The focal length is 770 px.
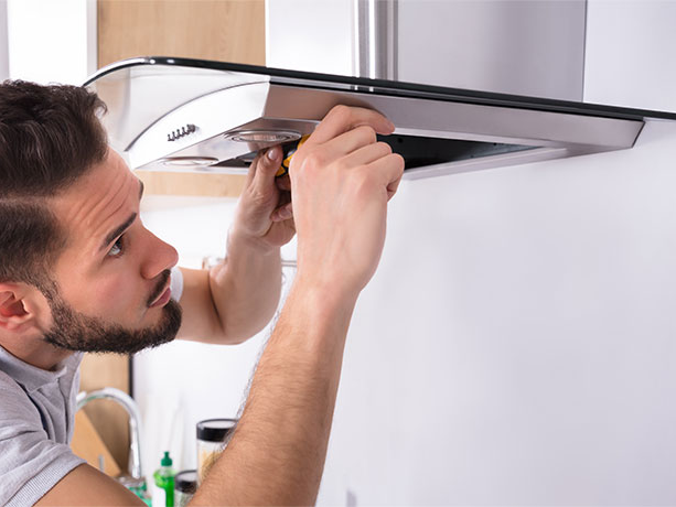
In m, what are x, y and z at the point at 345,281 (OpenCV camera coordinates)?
(0.01, 0.03, 0.72)

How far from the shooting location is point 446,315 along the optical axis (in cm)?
121

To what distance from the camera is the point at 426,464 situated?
1.28 m

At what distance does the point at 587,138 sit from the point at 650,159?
0.11m

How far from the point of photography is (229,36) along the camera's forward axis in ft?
4.32

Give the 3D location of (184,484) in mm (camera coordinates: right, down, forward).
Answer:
(-327, 492, 1616)

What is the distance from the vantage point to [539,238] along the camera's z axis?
1.06m

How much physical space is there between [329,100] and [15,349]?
56cm

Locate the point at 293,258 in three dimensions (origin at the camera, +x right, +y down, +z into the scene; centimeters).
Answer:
(-9, 1, 154)

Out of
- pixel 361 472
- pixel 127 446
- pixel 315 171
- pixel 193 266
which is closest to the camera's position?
pixel 315 171

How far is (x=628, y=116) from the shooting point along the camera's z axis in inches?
32.1

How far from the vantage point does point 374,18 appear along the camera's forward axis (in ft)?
2.59

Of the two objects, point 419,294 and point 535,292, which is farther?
point 419,294

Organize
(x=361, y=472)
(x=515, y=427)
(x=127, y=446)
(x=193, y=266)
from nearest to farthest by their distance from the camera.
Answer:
(x=515, y=427) < (x=361, y=472) < (x=193, y=266) < (x=127, y=446)

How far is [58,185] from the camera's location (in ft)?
2.79

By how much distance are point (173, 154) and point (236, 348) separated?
2.96ft

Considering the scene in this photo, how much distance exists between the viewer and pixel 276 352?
74 cm

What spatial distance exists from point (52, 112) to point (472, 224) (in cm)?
62

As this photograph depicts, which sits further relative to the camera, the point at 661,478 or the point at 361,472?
the point at 361,472

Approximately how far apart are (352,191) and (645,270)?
0.44m

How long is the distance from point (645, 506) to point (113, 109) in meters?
0.81

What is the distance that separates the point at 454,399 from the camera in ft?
3.97

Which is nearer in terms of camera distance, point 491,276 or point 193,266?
point 491,276
